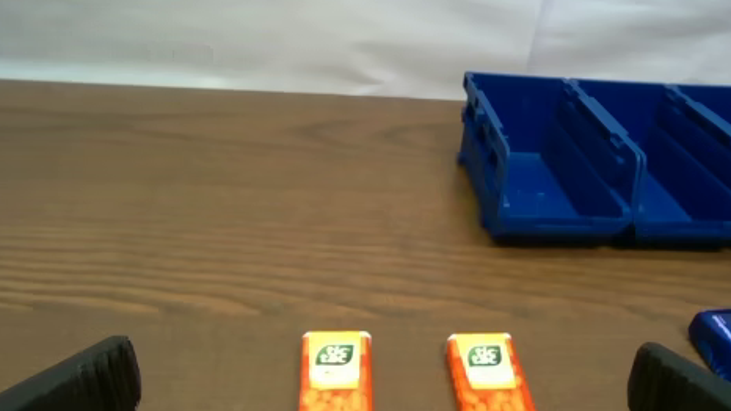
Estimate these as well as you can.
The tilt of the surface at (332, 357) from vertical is 88°.
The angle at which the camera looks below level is 36°.
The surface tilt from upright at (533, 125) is 2°.
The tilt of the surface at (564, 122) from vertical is 1°.
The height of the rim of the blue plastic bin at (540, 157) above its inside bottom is 0.079 m.
